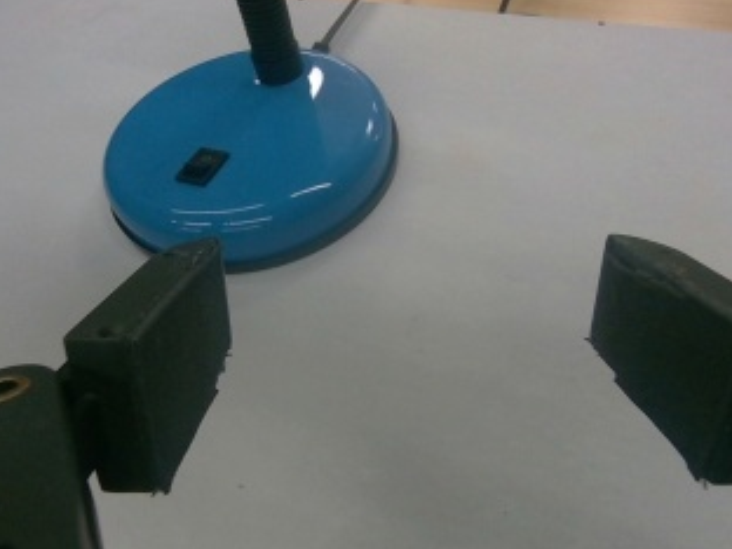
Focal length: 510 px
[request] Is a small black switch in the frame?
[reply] Yes.
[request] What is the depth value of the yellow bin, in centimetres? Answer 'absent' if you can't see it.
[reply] absent
